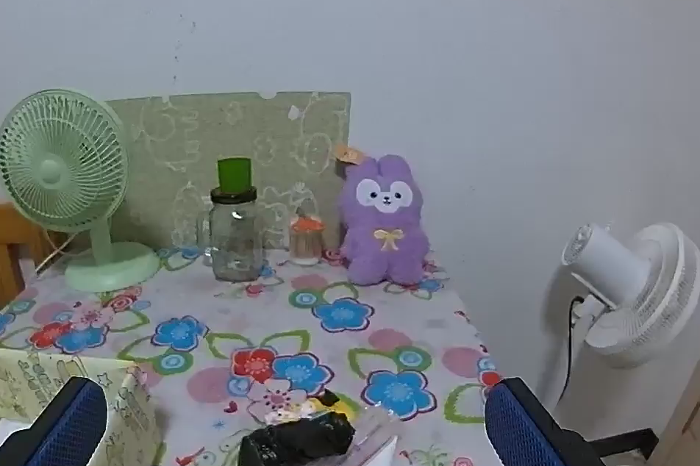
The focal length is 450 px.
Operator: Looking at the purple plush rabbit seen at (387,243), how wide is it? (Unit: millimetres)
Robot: 123 millimetres.
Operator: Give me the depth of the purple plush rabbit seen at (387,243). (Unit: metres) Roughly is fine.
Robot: 0.68 metres.
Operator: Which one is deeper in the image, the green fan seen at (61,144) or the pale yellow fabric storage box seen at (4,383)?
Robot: The green fan.
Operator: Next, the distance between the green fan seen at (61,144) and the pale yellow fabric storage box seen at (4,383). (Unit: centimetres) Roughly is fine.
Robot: 33 centimetres.
